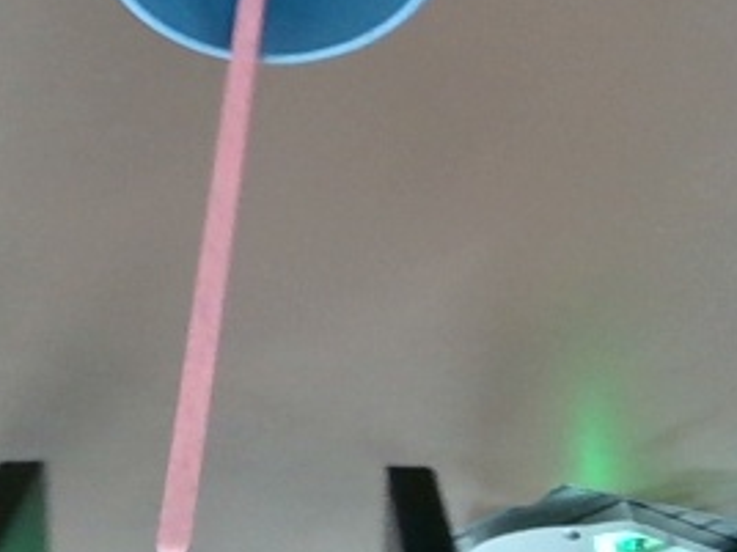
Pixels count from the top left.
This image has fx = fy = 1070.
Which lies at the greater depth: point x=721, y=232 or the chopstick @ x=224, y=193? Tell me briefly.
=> Between point x=721, y=232 and the chopstick @ x=224, y=193, the object deeper in the scene is point x=721, y=232.
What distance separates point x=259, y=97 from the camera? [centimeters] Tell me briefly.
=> The camera is separated from point x=259, y=97 by 43.2 centimeters.
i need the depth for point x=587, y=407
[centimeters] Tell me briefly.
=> The distance between the lens and point x=587, y=407 is 71.2 centimeters.
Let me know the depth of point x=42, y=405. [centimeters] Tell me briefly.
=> The camera sees point x=42, y=405 at a depth of 69.0 centimeters.
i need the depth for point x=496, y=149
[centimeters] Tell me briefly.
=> Point x=496, y=149 is at a depth of 47.0 centimeters.
